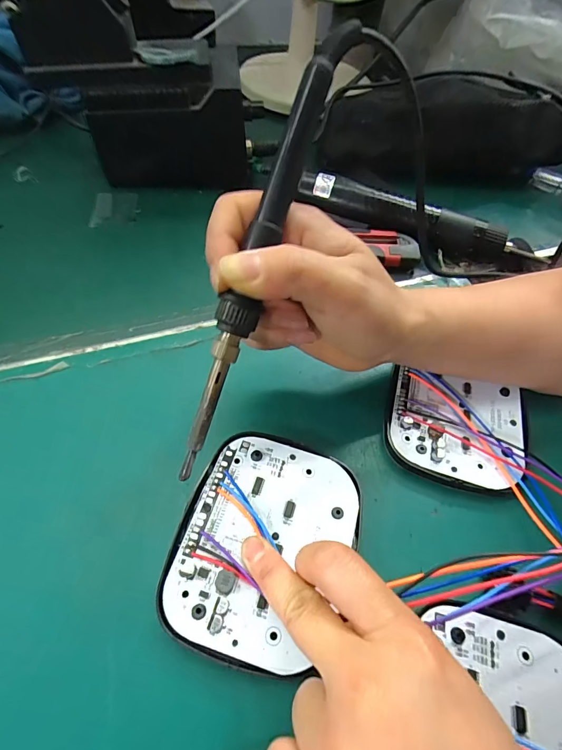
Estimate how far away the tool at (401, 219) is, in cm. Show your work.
Edge pixels: (297, 188), (527, 262)
Physical size across the view ≈ 22.0 cm
Size in pixels = √((527 - 297)² + (262 - 188)²) = 242 px
Focal length ≈ 380 px
Distance = focal length × physical size / size in pixels = 380 × 22.0 / 242 = 34.5 cm
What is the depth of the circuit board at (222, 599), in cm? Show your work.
Edge pixels: (300, 446), (218, 661)
Physical size across the view ≈ 11.8 cm
Size in pixels = √((300 - 218)² + (661 - 446)²) = 230 px
Distance = focal length × physical size / size in pixels = 380 × 11.8 / 230 = 19.5 cm
